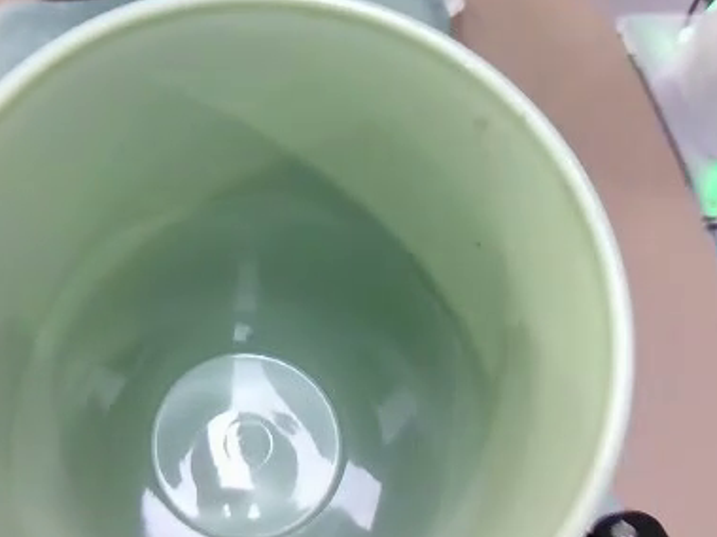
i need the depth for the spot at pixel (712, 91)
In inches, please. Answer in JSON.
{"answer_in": 22.5}
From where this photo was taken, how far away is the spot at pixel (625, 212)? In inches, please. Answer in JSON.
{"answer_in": 16.6}
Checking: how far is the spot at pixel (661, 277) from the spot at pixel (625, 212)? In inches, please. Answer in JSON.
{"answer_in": 1.9}
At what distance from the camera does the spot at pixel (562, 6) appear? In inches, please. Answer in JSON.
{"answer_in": 19.1}
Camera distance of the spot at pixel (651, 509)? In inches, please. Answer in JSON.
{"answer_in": 13.9}
